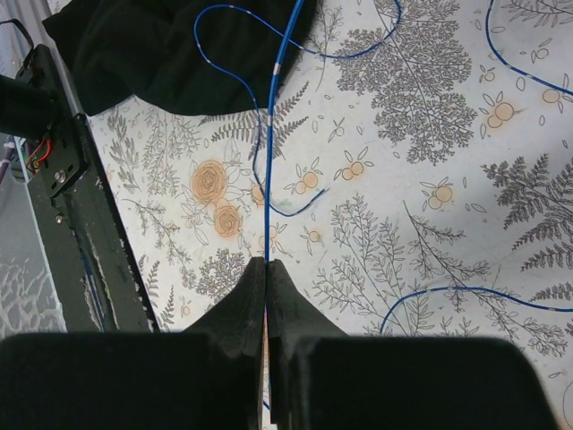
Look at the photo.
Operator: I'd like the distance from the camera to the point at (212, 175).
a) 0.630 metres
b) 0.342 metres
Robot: b) 0.342 metres
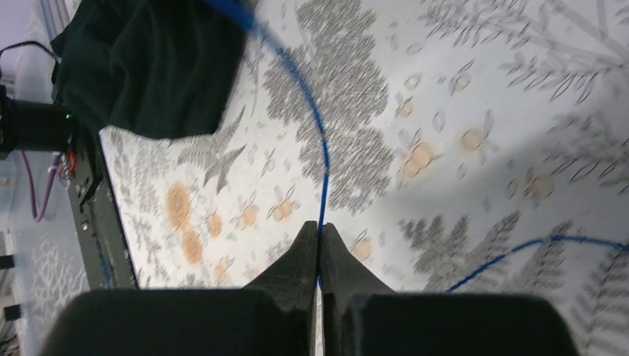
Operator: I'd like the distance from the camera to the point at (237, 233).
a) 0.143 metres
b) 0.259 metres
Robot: b) 0.259 metres
